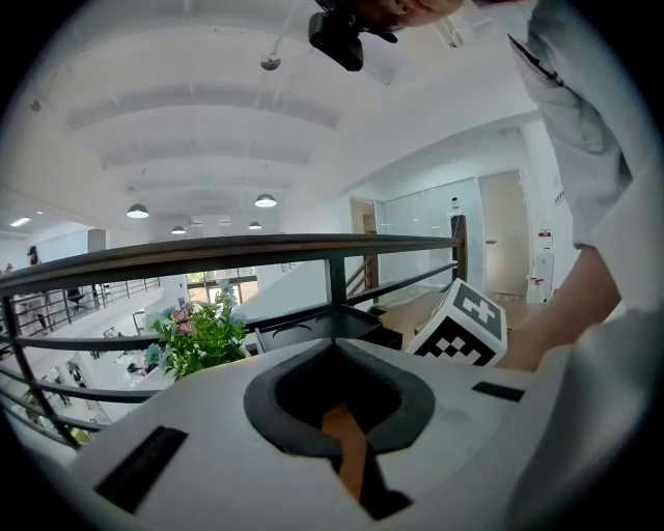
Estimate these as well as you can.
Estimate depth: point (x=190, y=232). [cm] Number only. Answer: 461.6
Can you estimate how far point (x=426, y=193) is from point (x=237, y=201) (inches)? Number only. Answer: 247.6
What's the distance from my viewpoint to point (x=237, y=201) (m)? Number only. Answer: 5.084
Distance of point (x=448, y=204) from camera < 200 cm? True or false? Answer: false
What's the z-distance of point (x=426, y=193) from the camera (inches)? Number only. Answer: 145.7
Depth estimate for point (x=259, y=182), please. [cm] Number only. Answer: 469.7
